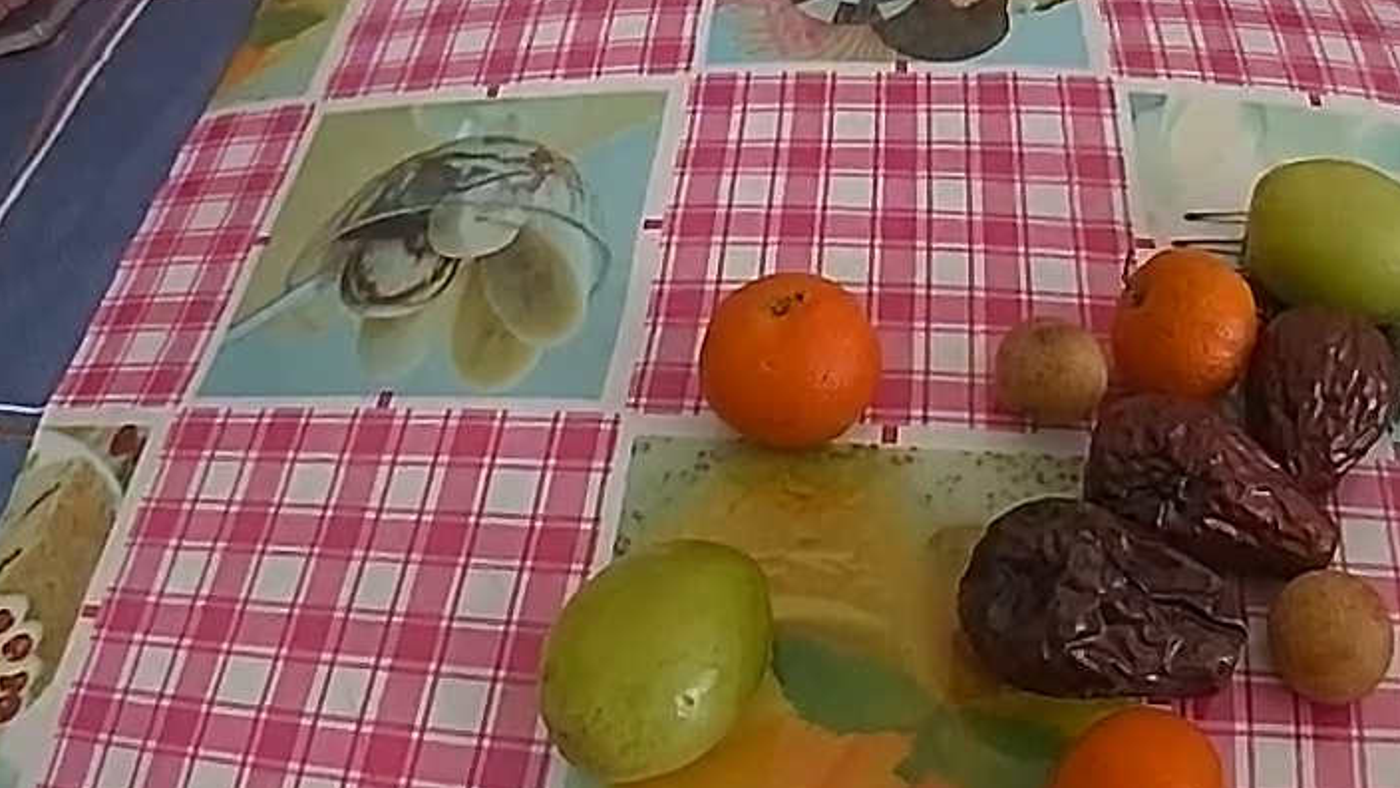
If the green fruit near (657, 661) is to end up where the dark wrinkled date is now, must it go right or left in the camera view? Answer: Right
After turning the printed photo 360 degrees, which side of the dark wrinkled date is the green fruit near (657, 661) on, right or left? Answer: Left
